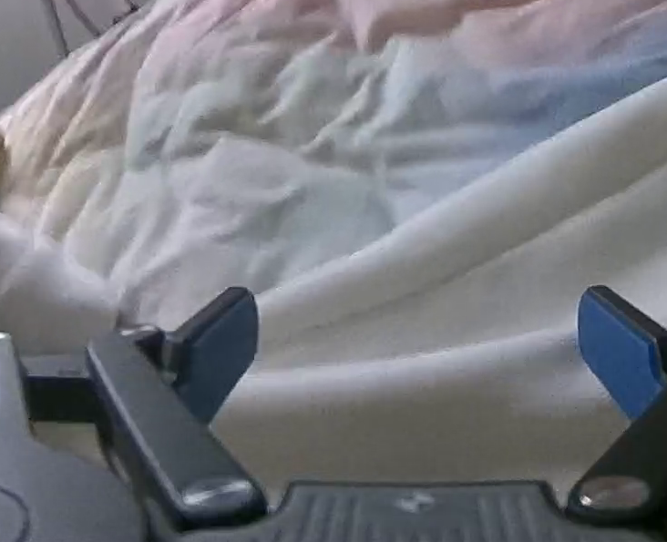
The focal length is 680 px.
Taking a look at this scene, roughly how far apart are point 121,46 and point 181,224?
0.223 metres

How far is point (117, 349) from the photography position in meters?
0.096

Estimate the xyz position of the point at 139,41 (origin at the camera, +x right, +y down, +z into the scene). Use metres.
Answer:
(-0.143, -0.159, 0.451)

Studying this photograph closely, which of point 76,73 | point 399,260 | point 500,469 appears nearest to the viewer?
point 500,469

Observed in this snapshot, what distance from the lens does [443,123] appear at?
0.876ft

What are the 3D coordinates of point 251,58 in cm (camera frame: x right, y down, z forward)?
(-4.7, -11.7, 36.2)

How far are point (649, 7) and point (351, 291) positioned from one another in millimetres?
177

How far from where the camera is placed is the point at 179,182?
0.332 metres

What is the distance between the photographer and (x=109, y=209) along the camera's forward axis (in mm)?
350

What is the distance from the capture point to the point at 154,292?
0.287 m

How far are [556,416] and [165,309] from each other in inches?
6.72

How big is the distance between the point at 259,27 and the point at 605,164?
0.818ft

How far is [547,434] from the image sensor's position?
0.163 meters

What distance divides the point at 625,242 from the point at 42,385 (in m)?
0.157

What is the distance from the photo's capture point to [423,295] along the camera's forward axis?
0.701 ft

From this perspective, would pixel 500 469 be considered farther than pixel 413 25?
No

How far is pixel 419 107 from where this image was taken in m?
0.279

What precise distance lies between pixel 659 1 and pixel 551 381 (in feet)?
0.608

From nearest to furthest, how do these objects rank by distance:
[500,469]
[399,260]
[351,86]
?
[500,469]
[399,260]
[351,86]

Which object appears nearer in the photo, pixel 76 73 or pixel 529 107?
pixel 529 107

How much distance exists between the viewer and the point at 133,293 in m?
0.294

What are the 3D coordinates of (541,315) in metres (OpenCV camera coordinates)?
(0.059, 0.014, 0.187)
